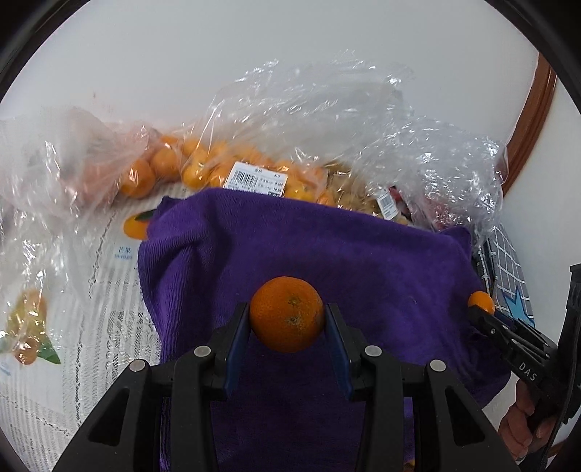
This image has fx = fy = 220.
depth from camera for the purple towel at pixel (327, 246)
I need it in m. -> 0.207 m
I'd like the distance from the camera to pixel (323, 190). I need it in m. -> 0.231 m
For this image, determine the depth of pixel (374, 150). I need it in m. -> 0.250 m
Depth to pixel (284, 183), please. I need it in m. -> 0.210 m
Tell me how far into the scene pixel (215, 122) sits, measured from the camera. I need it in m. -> 0.201 m
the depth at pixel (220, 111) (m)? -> 0.199 m
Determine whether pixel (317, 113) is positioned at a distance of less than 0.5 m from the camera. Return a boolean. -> True
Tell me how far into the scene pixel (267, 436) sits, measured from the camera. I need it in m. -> 0.097 m
